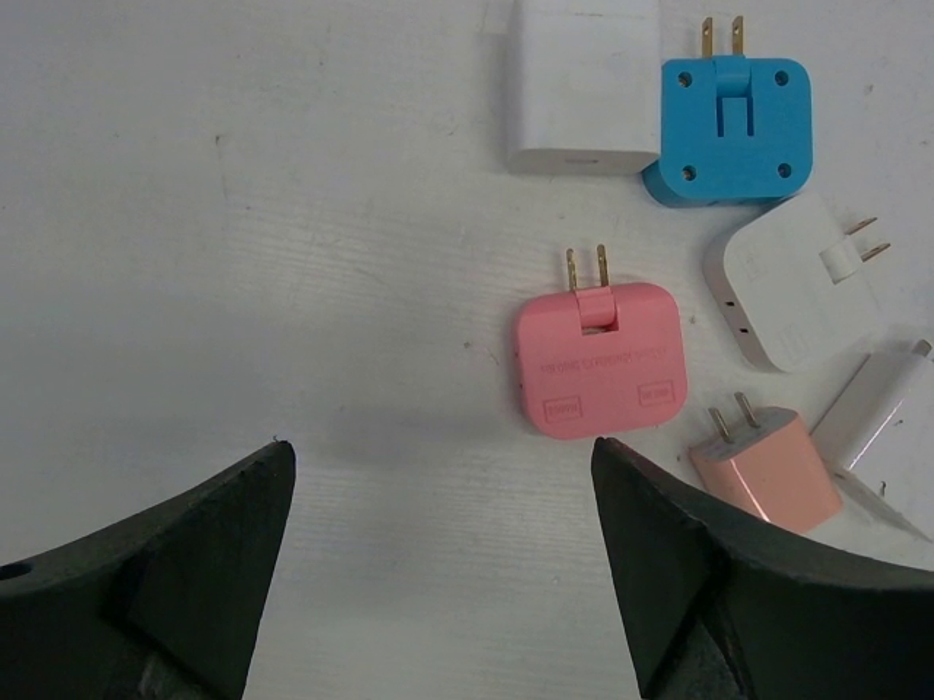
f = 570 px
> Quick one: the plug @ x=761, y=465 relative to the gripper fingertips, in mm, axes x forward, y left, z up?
(66, -116, -18)
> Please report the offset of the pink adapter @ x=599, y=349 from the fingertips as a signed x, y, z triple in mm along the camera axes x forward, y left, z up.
(68, -55, 27)
